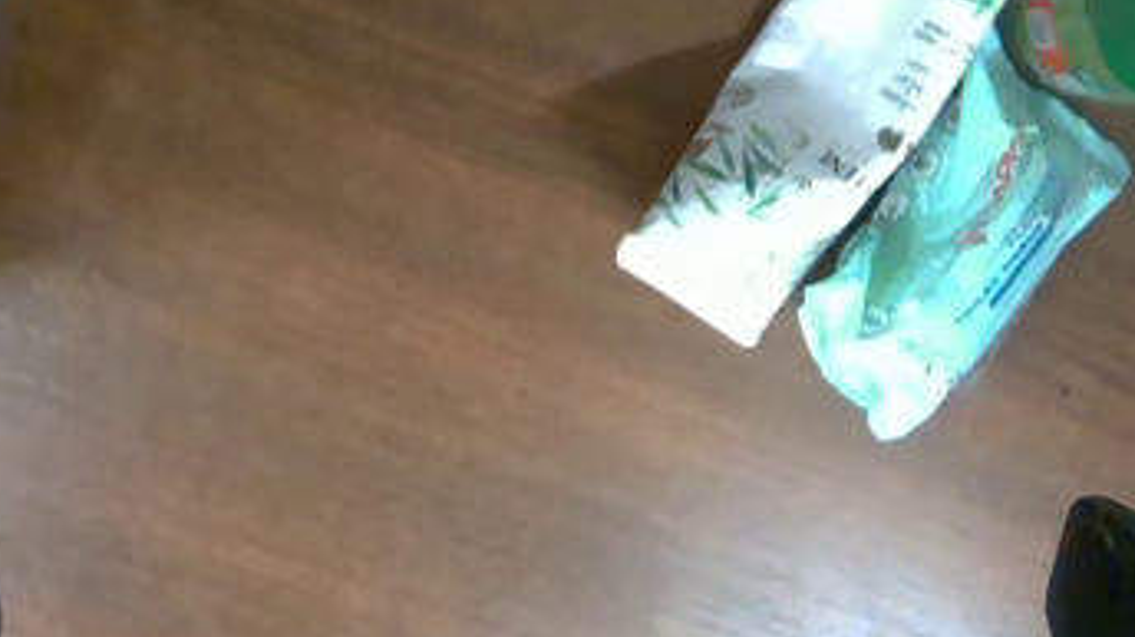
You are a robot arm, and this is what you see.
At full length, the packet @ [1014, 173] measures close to 0.12m.
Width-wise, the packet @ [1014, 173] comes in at 0.06m.
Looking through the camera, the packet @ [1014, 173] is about 0.32m away.
